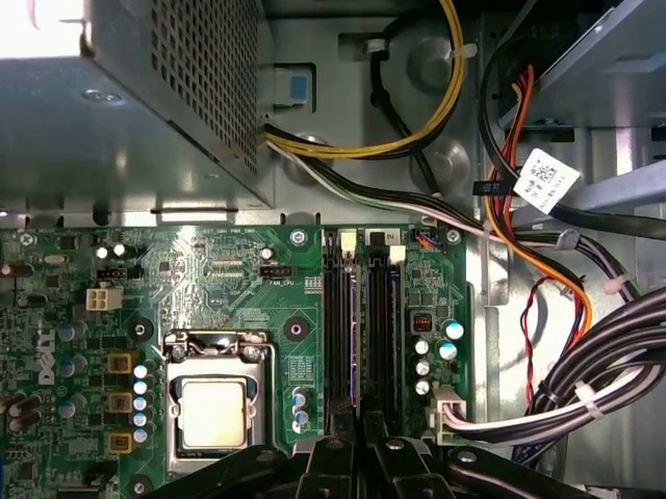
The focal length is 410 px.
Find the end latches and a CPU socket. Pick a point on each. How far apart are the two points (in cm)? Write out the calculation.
End latches: pixel (348, 241), depth ~ 18.0 cm
CPU socket: pixel (212, 412), depth ~ 18.7 cm
Difference across the image ~ 9.9 cm
Depth difference = 18.7 - 18.0 = 0.7 cm
Straight-line distance = sqrt(difference across the image**2 + depth difference**2) = sqrt(9.9**2 + 0.7**2) = 9.9 cm
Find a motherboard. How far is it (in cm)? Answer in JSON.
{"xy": [208, 271], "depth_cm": 19.6}
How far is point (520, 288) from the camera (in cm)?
19.9
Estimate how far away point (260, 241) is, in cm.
19.7
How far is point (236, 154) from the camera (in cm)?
13.7
